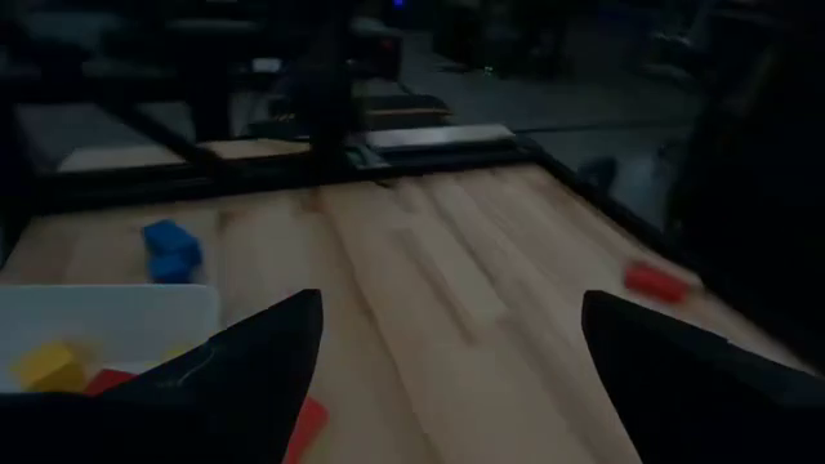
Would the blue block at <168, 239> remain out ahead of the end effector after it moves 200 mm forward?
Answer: yes
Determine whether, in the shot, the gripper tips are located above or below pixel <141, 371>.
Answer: The gripper tips appear above pixel <141, 371> in the shot.
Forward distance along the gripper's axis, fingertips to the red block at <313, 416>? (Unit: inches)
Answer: The gripper's remaining advance to be level with the red block at <313, 416> is 5.7 in.
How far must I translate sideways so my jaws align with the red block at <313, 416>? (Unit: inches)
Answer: Laterally, the red block at <313, 416> lies away from the gripper tips by 3.4 in left.
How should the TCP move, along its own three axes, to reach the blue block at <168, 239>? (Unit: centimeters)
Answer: The TCP reaches the blue block at <168, 239> after a tool-frame translation of 26.8 cm left, 10.1 cm down and 30.5 cm forward.
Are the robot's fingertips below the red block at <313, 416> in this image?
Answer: No.
